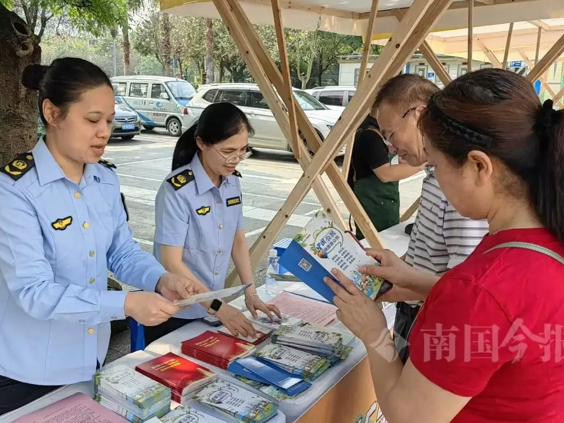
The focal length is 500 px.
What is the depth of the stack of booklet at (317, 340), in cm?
161.5
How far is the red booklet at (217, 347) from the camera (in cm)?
160.3
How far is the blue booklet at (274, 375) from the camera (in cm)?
144.1
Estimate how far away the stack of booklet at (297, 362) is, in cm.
150.9
